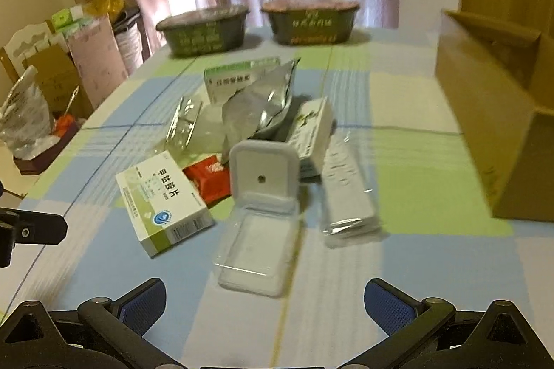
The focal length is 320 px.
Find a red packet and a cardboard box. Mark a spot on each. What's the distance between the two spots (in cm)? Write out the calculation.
Red packet: at (207, 174), depth ≈ 33.6 cm
Cardboard box: at (164, 207), depth ≈ 30.0 cm
Offset across the image ≈ 5.0 cm
Depth offset = 33.6 − 30.0 = 3.6 cm
Distance = √(offset across the image² + depth offset²) = √(5.0² + 3.6²) = 6.2 cm
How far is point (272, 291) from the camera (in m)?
0.25
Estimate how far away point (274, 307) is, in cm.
24.3
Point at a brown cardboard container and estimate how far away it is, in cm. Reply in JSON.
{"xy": [525, 103], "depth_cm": 18.7}
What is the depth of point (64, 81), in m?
1.03
